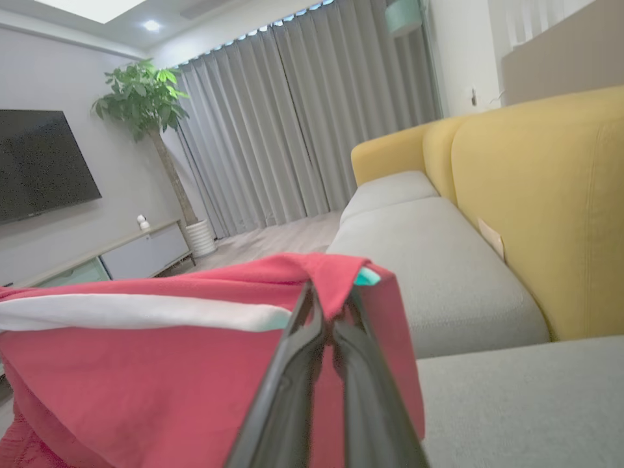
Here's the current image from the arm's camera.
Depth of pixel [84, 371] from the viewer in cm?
Roughly 16 cm.

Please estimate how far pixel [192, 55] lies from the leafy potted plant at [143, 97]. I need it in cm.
Roughly 103 cm.

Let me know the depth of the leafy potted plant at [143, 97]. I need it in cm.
Roughly 310 cm.

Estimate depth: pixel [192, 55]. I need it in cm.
Roughly 378 cm.

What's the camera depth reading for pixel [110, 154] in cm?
Roughly 306 cm.

